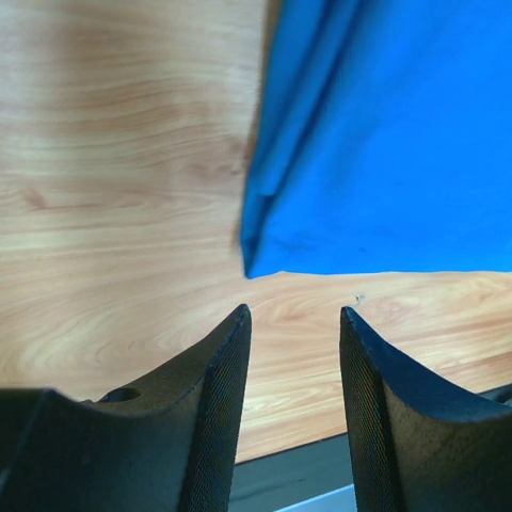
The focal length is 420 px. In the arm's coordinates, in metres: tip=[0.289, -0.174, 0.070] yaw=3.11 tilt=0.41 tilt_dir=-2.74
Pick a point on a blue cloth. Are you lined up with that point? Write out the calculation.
Blue cloth: pixel (441, 133)
Where the gripper would land: (252, 235)
Error right in the image ≈ 0.080 m
Error up in the image ≈ 0.042 m
Image right, in the arm's axes = (cos(yaw), sin(yaw)) = (cos(3.11), sin(3.11)) = (-1.000, 0.032)
Image up, in the arm's axes = (-sin(yaw), cos(yaw)) = (-0.032, -1.000)
Move = error right × image right + error up × image up = 0.080 × (-1.000, 0.032) + 0.042 × (-0.032, -1.000) = (-0.081, -0.039) m
Target = tip + move = (0.289, -0.174) + (-0.081, -0.039) = (0.208, -0.213) m
Distance to move = √((-0.081)² + (-0.039)²) = 0.090 m
Lined up (within 0.02 m)? 0.090 ≥ 0.02, so no
